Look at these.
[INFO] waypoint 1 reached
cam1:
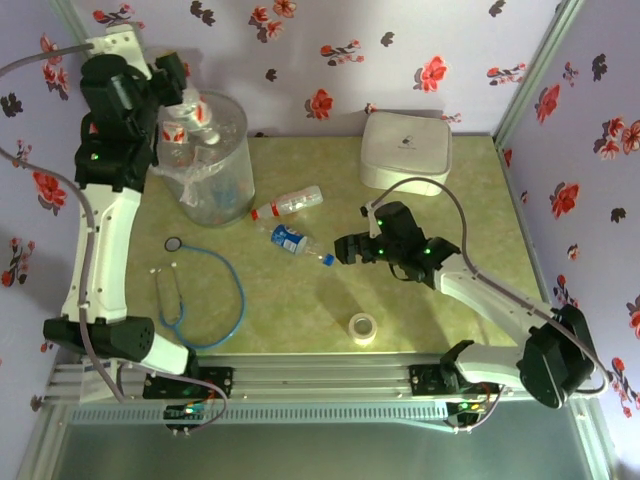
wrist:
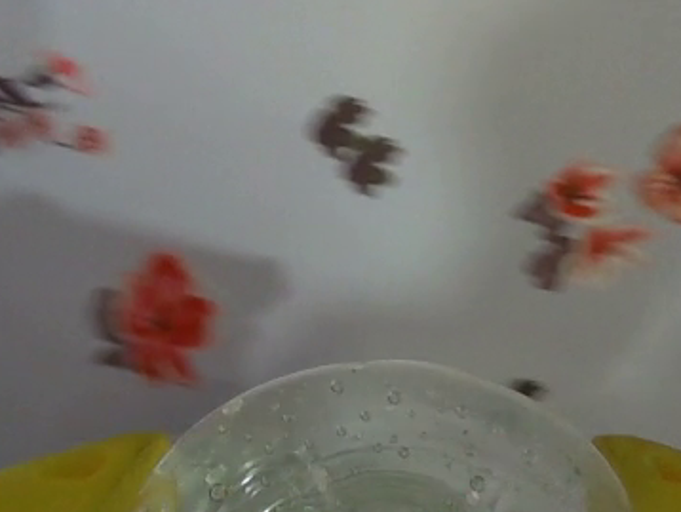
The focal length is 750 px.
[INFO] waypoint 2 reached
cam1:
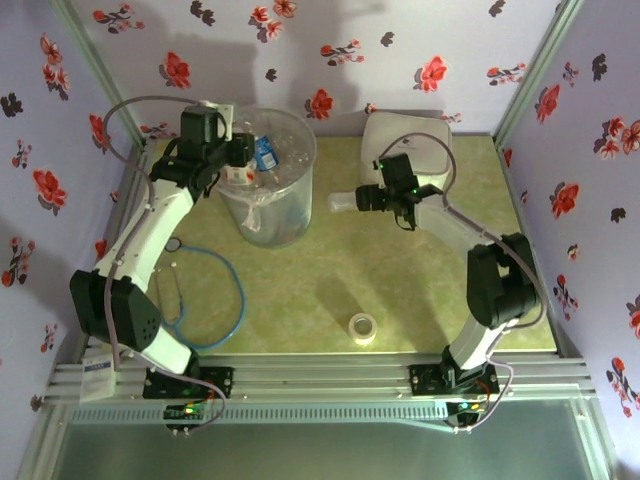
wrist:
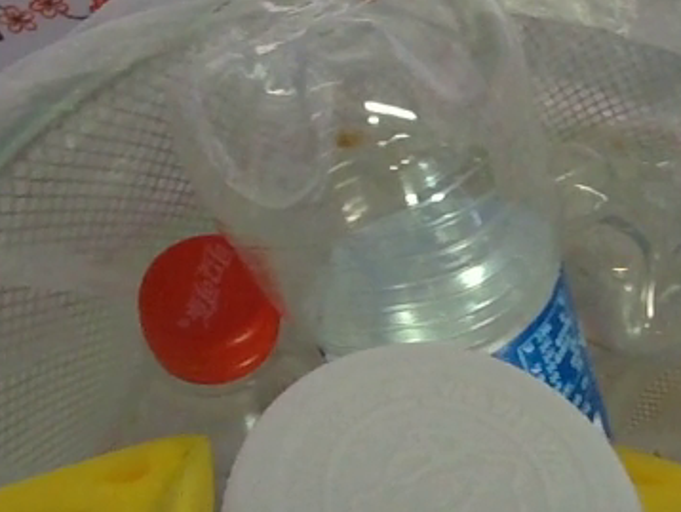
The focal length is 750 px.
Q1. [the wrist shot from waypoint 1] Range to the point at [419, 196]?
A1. 47 cm

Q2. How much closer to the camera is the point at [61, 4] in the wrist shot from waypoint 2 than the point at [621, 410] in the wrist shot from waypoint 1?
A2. 14 cm

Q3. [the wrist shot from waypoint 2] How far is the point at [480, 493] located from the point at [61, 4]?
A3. 42 cm

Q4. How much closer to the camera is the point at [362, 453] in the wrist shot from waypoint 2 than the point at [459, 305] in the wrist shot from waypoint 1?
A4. 44 cm

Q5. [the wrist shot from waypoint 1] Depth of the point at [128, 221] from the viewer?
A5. 50 cm

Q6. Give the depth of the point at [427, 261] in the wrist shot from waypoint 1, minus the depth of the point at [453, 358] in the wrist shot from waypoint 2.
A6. 42 cm

